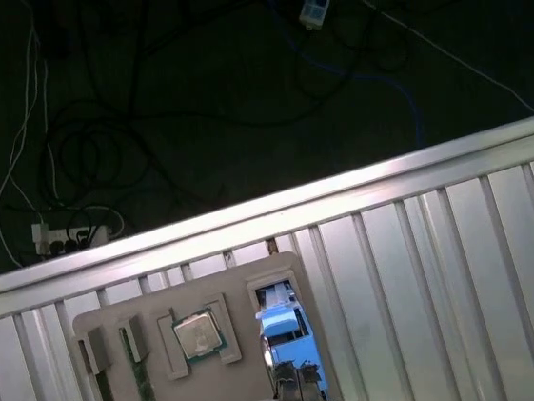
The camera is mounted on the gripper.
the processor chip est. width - 3.4 centimetres.
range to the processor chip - 31.6 centimetres.
